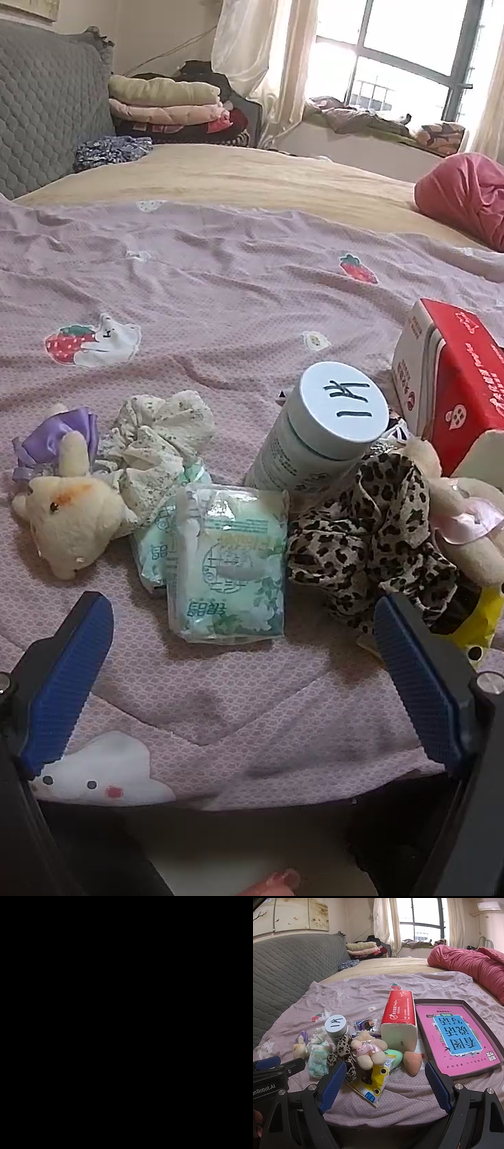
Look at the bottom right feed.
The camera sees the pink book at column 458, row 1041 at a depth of 10.6 inches.
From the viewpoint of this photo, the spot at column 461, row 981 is 23.8 inches away.
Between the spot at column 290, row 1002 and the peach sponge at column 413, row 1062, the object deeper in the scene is the spot at column 290, row 1002.
